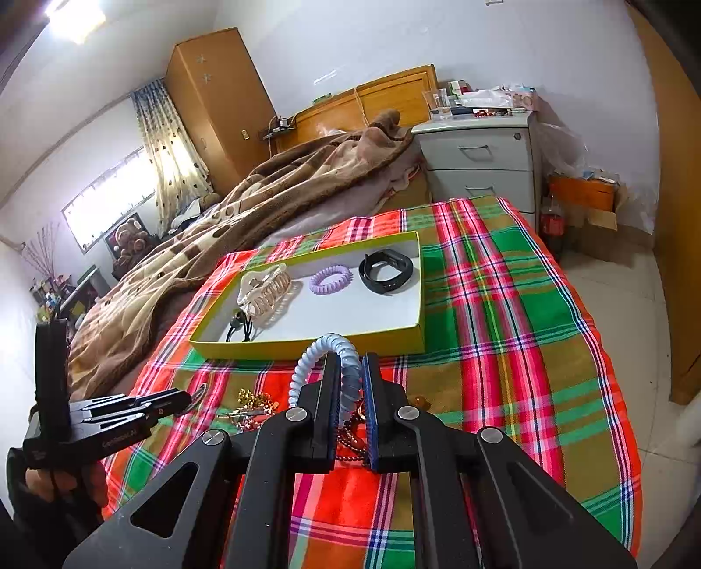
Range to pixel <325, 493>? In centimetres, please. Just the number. 15
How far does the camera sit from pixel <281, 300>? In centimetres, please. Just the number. 34
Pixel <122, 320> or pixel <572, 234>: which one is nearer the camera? pixel <122, 320>
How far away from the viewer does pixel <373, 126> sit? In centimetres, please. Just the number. 87
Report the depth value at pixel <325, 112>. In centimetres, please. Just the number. 144
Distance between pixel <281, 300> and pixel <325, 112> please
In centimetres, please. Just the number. 160
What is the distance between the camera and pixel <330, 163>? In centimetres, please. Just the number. 108
